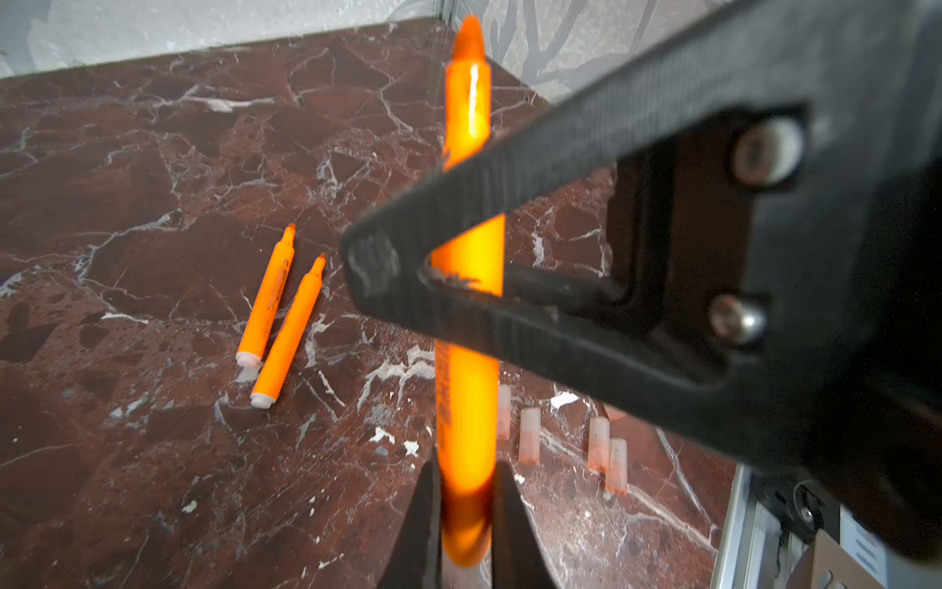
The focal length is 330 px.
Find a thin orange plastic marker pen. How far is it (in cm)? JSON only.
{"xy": [256, 332], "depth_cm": 23.4}
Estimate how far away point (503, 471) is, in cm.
8.5
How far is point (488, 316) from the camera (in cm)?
5.8
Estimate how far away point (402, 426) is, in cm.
24.0
